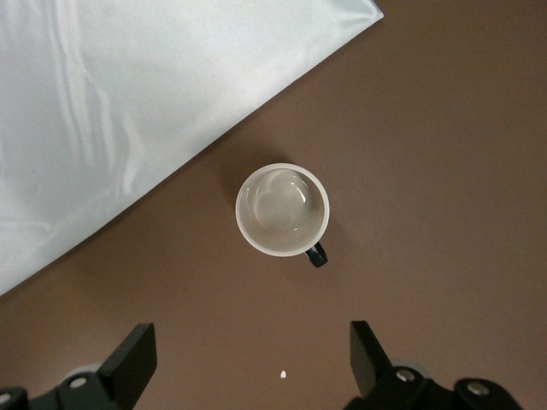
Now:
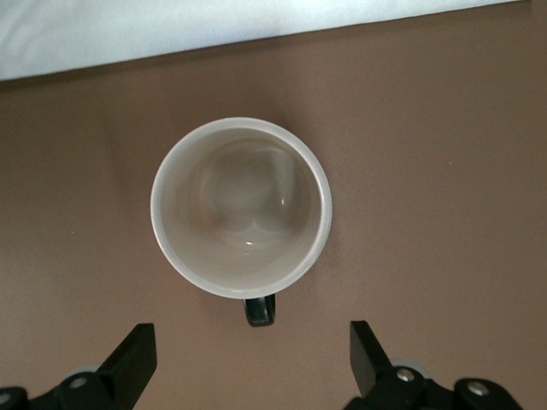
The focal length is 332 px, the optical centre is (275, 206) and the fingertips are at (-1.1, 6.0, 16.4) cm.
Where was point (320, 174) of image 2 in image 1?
[311, 176]
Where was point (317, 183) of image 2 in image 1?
[312, 181]
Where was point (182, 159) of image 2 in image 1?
[242, 203]
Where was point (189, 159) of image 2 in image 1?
[244, 201]
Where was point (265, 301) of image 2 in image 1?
[316, 250]
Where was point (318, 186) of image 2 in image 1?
[313, 182]
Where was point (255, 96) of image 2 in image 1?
[256, 149]
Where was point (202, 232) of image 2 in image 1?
[268, 234]
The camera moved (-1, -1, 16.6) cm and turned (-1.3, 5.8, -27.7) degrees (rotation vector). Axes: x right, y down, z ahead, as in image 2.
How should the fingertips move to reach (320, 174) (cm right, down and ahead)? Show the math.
In image 1: (311, 176)
Lens distortion: small, but the parallax is too slight for a reliable depth
Depth by eye: about 17.6 cm
Right of the camera = (x - centre x) * depth / focal length = (320 - 275) * 17.6 / 332 = 2.4 cm
Down from the camera = (y - centre y) * depth / focal length = (174 - 206) * 17.6 / 332 = -1.7 cm
From the fingertips = (right, down, depth) - fingertips = (2.4, -1.7, 17.6) - (-1.1, 6.0, 16.4) = (3.5, -7.7, 1.2) cm
Between the fingers? no
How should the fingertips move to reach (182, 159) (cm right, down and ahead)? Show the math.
In image 1: (242, 203)
Lens distortion: small
Corrected for the turn = (242, 203) rotated by (1.3, -5.8, 27.7) degrees = (216, 172)
Disparity in x = 216 - 182 = 34 px
Pixels from centre = 216 - 275 = -59 px
Depth = (focal length * move right - pixels from centre * move ahead) / disparity = (332 * (-1) - (-59) * 16.6) / 34 = (-332 - (-979.4)) / 34 = 647.4 / 34 = 19.0 cm
Right of the camera = (x - centre x) * depth / focal length = (182 - 275) * 19.0 / 332 = -5.3 cm
Down from the camera = (y - centre y) * depth / focal length = (159 - 206) * 19.0 / 332 = -2.7 cm
From the fingertips = (right, down, depth) - fingertips = (-5.3, -2.7, 19.0) - (-1.1, 6.0, 16.4) = (-4.2, -8.7, 2.6) cm
Between the fingers? no
